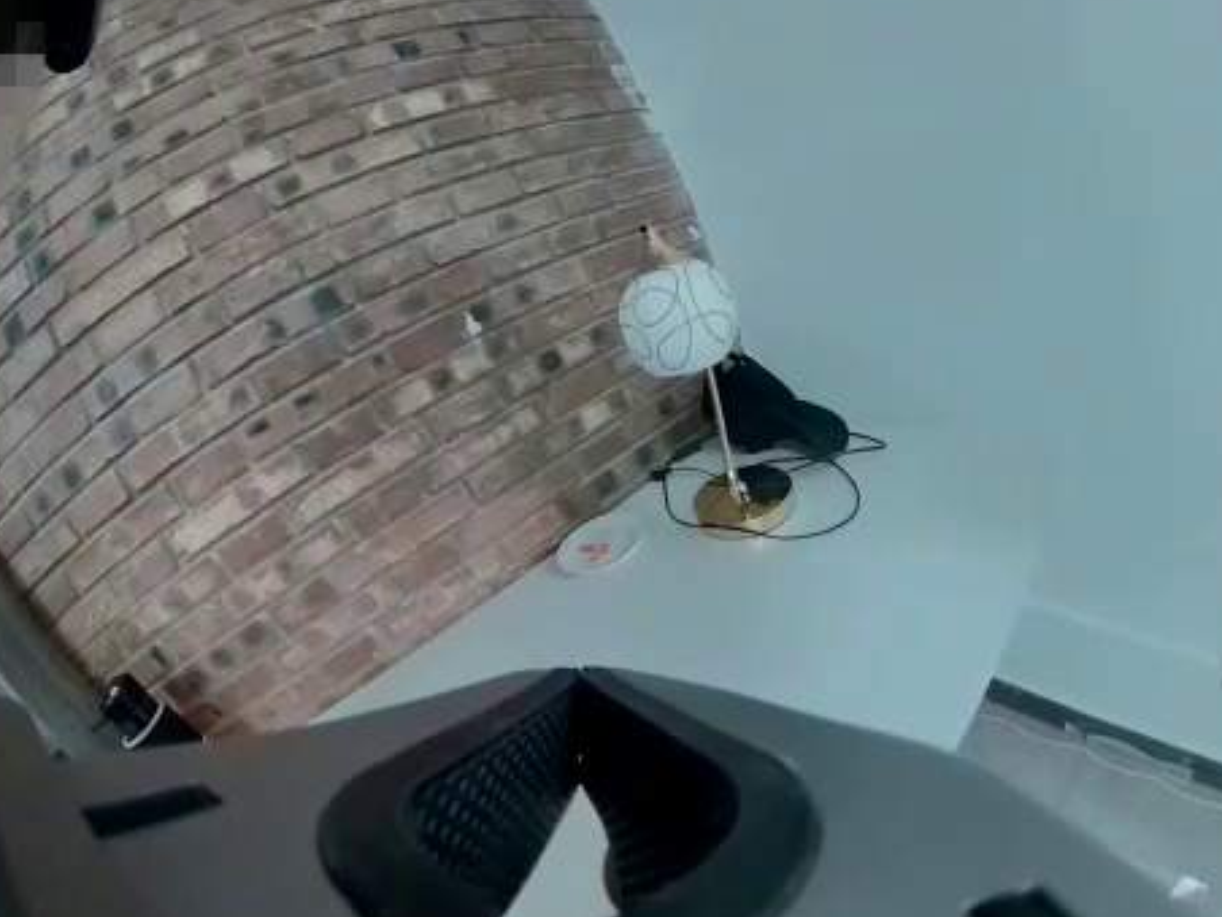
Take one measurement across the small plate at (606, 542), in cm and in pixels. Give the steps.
Physical size ~ 14.9 cm
Edges: (558, 566), (640, 525)
Apparent size = sqrt((640 - 558)**2 + (566 - 525)**2) = 92 px
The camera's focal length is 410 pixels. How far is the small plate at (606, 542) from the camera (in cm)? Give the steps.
Depth = focal length * physical size / apparent size = 410 * 14.9 / 92 = 66.4 cm
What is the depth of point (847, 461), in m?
0.566
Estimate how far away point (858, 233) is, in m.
0.522
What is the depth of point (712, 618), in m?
0.440
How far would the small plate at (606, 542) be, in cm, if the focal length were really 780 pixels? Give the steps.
Depth = focal length * physical size / apparent size = 780 * 14.9 / 92 = 126.3 cm
